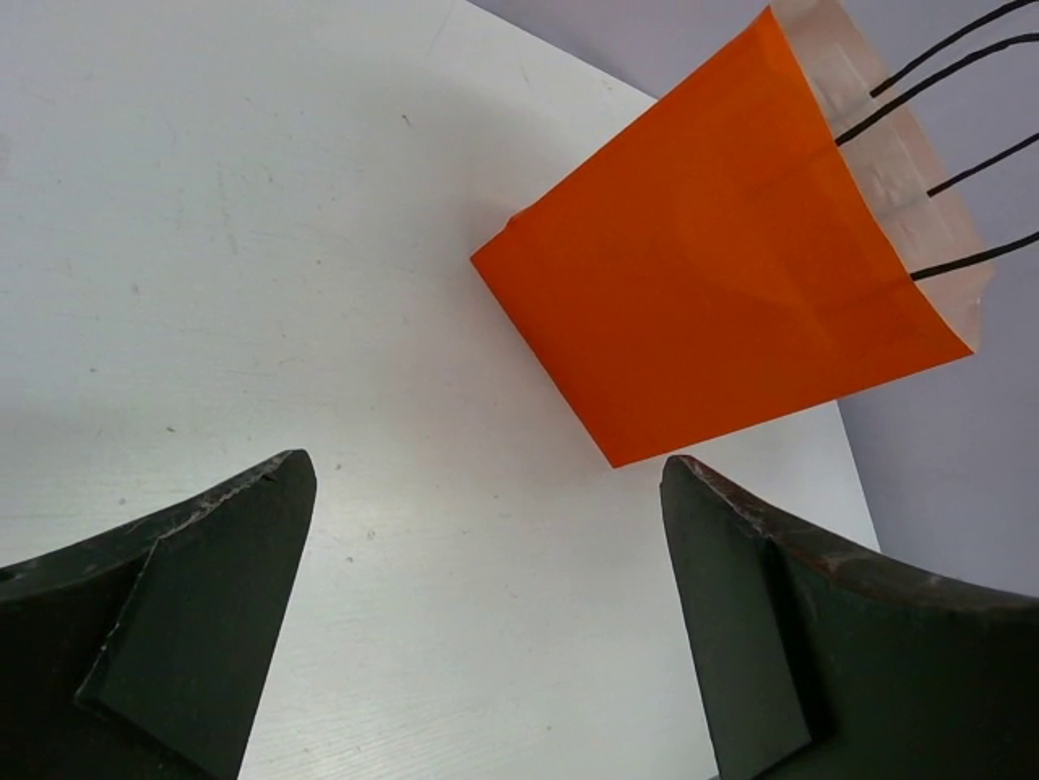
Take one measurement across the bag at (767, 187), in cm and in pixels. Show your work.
True size ~ 20.5 cm
Edge pixels: (723, 49), (836, 397)
Apparent size = sqrt((836 - 723)**2 + (397 - 49)**2) = 366 px
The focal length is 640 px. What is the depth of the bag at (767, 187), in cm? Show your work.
Distance from the camera = focal length * true size / apparent size = 640 * 20.5 / 366 = 35.8 cm
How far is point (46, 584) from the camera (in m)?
0.073
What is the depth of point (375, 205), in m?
0.463
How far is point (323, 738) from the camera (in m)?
0.335
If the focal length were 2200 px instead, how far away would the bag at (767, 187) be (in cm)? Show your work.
Distance from the camera = focal length * true size / apparent size = 2200 * 20.5 / 366 = 123.2 cm
